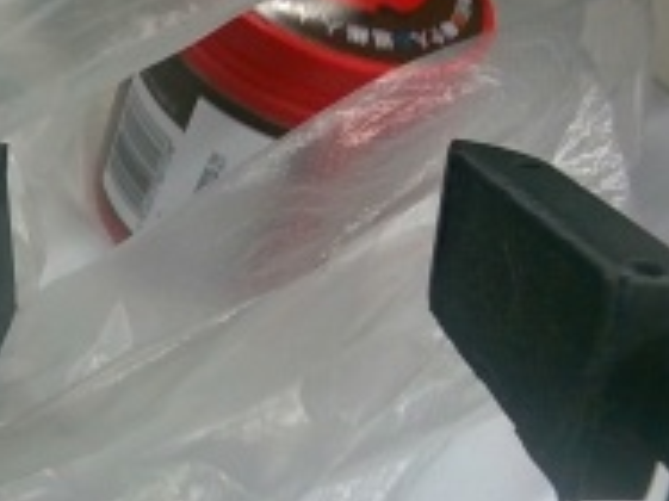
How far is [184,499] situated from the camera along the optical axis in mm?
146

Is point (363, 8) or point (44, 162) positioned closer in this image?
point (363, 8)

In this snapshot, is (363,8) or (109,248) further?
(109,248)

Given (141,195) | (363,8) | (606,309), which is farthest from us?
(141,195)

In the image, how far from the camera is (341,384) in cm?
17.7

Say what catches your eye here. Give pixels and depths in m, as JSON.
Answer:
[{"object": "red lid", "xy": [348, 16], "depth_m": 0.136}, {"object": "jar", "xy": [259, 98], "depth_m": 0.137}]

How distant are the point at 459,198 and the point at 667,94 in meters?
0.261

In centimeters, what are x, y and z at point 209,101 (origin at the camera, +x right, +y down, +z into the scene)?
(-2.3, -2.7, 13.9)

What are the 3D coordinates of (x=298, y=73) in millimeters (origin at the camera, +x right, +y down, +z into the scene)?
(-6, -30, 134)

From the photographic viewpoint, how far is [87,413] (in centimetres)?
14.7

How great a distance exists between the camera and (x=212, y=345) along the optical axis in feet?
0.543

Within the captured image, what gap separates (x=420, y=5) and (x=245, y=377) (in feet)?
0.270

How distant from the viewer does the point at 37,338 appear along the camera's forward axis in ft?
0.497

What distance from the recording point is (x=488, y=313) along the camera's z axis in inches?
4.02

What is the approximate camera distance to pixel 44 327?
15.3cm

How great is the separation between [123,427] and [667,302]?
0.103 metres

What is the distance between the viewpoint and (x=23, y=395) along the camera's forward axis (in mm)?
144
